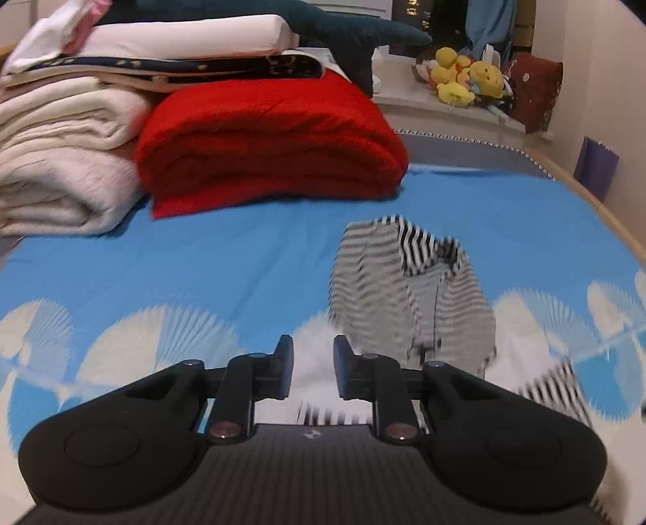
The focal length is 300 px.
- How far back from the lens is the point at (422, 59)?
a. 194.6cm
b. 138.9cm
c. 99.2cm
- b
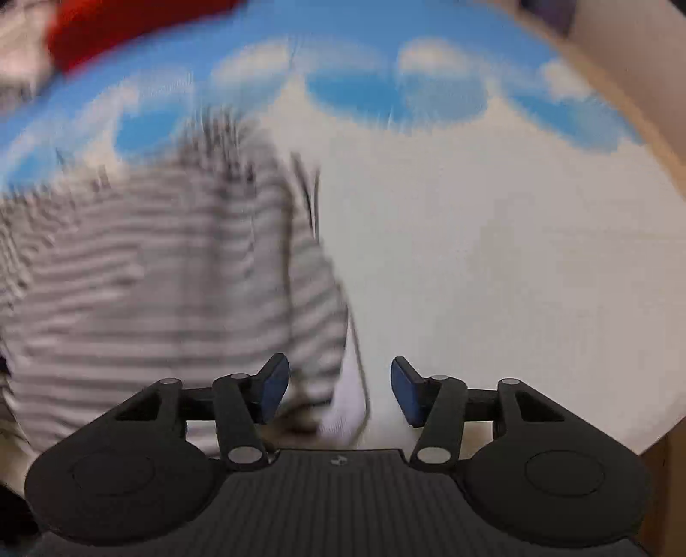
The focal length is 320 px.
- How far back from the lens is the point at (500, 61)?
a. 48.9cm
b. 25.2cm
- a
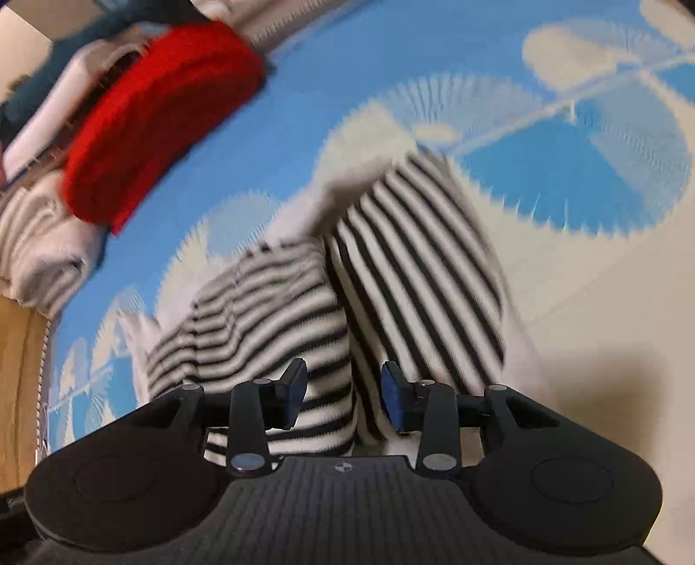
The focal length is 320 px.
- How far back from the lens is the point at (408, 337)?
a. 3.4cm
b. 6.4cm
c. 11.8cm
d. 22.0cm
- d
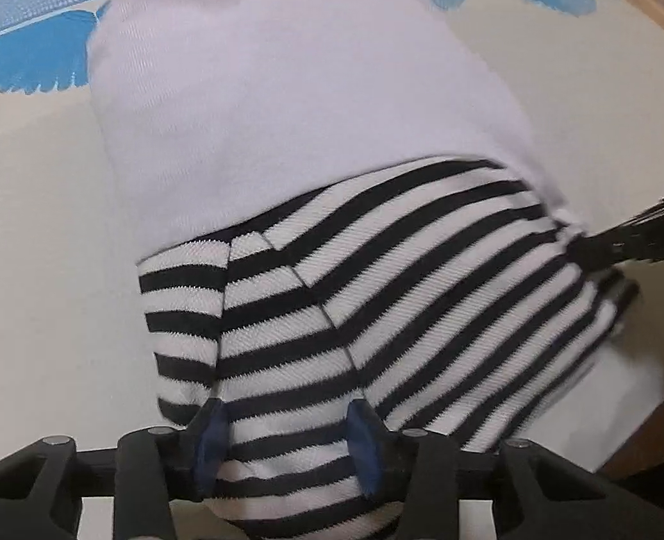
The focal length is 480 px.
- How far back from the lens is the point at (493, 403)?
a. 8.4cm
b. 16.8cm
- b
